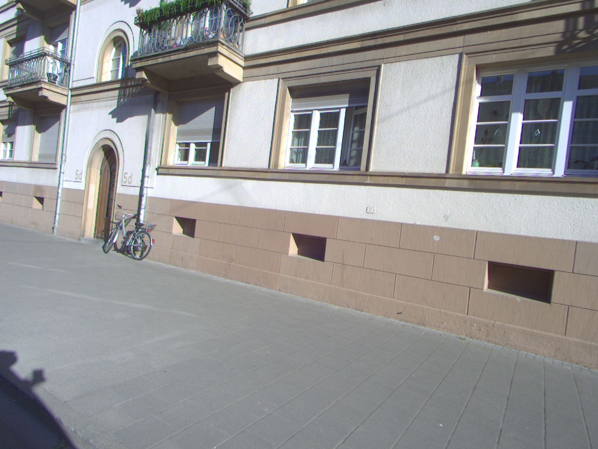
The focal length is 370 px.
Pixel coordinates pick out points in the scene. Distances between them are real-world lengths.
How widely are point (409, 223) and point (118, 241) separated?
27.3 feet

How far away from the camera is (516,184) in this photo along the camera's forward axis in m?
5.09

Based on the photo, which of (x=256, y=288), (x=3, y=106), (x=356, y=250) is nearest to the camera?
(x=356, y=250)

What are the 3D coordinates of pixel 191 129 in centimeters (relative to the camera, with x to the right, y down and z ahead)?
(-269, -229, 947)

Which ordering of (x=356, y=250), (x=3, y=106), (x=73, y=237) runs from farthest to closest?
1. (x=3, y=106)
2. (x=73, y=237)
3. (x=356, y=250)

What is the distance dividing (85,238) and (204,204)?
17.9 feet

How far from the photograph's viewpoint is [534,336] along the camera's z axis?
4852 mm

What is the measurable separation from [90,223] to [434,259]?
1061cm

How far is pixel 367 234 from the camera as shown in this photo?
634cm

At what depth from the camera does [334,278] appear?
6658mm

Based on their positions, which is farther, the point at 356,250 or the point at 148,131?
the point at 148,131

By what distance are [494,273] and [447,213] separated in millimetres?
1119

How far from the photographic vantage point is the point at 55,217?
1267 centimetres

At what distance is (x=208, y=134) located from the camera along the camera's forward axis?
29.9ft

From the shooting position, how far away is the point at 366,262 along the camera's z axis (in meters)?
6.34

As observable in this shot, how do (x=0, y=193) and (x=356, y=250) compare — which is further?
(x=0, y=193)

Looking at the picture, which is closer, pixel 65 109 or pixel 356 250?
pixel 356 250

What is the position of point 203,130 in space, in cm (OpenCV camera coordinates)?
(-232, -221, 920)

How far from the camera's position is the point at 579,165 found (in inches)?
204

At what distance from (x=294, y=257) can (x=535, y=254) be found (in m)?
4.05

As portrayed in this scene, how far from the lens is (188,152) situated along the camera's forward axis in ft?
32.3

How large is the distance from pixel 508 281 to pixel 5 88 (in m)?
19.4

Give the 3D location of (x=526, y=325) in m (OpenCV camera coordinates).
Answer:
(3.15, 1.35, 4.95)
